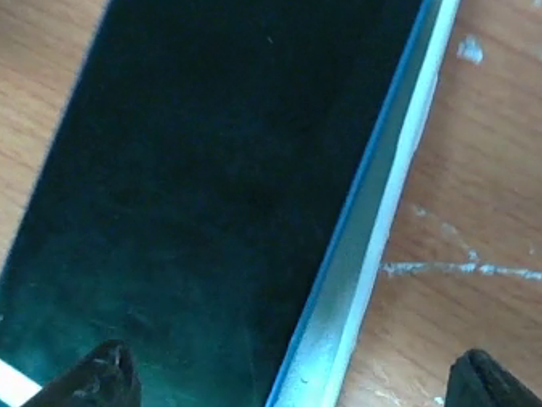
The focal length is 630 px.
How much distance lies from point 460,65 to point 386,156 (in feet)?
0.09

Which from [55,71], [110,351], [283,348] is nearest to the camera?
[110,351]

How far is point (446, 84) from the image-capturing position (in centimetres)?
14.3

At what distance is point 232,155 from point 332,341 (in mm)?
48

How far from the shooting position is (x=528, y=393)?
3.05 inches

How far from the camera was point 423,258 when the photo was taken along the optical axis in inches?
5.67

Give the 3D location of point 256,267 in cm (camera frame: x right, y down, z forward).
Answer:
(-0.3, 1.4, 13.7)

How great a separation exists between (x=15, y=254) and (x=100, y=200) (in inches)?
1.01

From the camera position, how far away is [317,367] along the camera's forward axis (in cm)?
14.8

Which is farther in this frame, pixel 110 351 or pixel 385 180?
pixel 385 180

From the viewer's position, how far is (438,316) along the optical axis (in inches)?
5.62

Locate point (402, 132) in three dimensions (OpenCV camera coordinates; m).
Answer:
(0.029, -0.016, 0.137)

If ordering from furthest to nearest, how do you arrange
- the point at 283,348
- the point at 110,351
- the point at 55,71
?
the point at 55,71, the point at 283,348, the point at 110,351

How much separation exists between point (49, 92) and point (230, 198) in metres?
0.07

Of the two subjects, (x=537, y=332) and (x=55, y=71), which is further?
(x=55, y=71)

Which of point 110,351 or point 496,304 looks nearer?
point 110,351

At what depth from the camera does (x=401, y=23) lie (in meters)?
0.13

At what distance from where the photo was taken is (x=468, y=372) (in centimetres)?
8.7

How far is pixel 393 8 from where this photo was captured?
5.31 inches

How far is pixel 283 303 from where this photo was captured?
0.14 metres

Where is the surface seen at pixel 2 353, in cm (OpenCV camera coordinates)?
(-6.3, 3.5, 15.2)

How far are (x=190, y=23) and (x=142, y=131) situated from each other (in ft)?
0.09
